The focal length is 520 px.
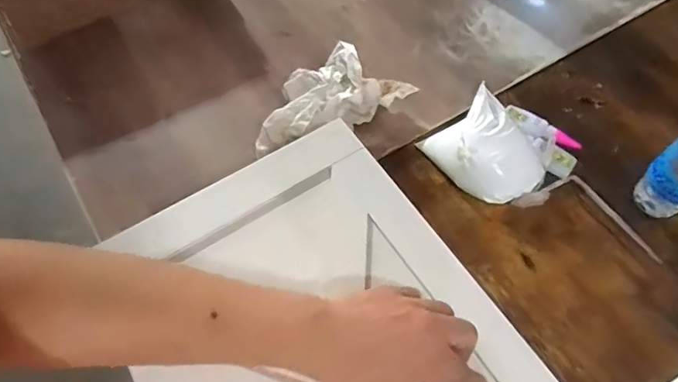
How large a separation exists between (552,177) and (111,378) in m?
0.612

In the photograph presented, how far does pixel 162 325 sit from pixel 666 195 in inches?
21.73

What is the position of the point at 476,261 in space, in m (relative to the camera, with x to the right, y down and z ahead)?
(0.154, 0.079, 0.580)

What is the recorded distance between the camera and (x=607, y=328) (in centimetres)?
55.3

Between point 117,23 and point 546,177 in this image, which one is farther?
point 117,23

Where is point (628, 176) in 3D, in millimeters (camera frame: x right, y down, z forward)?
(369, -19, 657)

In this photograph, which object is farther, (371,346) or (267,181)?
(267,181)

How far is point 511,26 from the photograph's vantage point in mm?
778

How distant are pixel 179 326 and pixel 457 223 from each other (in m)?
0.378

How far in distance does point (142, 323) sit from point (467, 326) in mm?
236

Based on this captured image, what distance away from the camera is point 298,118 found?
61.9 cm

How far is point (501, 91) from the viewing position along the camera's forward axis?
72.6 centimetres

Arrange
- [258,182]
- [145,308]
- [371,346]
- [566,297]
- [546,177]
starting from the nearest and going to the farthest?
[145,308] → [371,346] → [258,182] → [566,297] → [546,177]

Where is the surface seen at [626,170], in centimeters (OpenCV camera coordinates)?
(37.0, -2.6, 66.2)

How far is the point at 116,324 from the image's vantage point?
312mm

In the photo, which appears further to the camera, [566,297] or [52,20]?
[52,20]

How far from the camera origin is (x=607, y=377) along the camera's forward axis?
525 millimetres

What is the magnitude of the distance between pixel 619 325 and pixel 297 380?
36.2 cm

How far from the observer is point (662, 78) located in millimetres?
741

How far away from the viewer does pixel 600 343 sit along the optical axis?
1.784ft

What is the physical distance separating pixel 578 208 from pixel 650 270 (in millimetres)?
103

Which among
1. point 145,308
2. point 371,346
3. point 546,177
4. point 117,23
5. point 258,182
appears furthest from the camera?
point 117,23

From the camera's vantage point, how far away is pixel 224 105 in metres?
0.674
